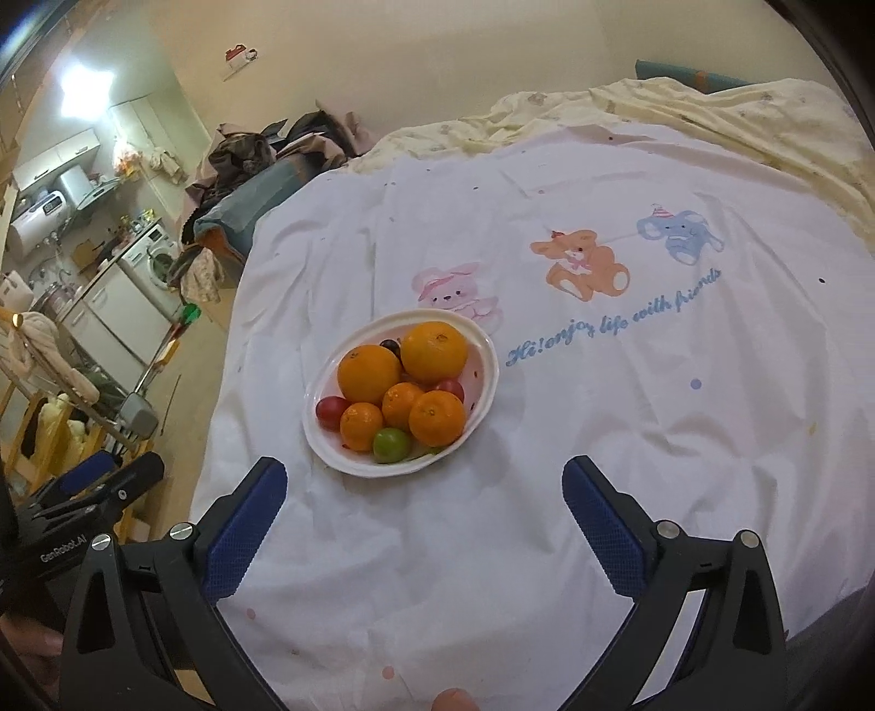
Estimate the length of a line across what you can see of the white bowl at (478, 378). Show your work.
Real size: about 19.6 cm
Edges: (308, 442), (492, 345)
Size in pixels = sqrt((492 - 308)^2 + (442 - 345)^2) = 208 px
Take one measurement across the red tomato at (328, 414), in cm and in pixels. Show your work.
Real size: about 3.3 cm
Edges: (323, 427), (337, 396)
Size in pixels = sqrt((337 - 323)^2 + (427 - 396)^2) = 34 px
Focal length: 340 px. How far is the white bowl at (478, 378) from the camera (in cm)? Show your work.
Distance from the camera = focal length * real size / size in pixels = 340 * 19.6 / 208 = 32.0 cm
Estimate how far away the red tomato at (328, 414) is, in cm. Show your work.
Distance from the camera = focal length * real size / size in pixels = 340 * 3.3 / 34 = 33.0 cm
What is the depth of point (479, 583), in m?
0.189
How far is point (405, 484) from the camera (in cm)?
26.6
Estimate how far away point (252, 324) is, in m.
0.489
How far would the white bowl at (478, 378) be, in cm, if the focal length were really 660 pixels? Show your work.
Distance from the camera = focal length * real size / size in pixels = 660 * 19.6 / 208 = 62.2 cm
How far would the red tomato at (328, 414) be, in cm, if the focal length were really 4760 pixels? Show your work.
Distance from the camera = focal length * real size / size in pixels = 4760 * 3.3 / 34 = 462.0 cm
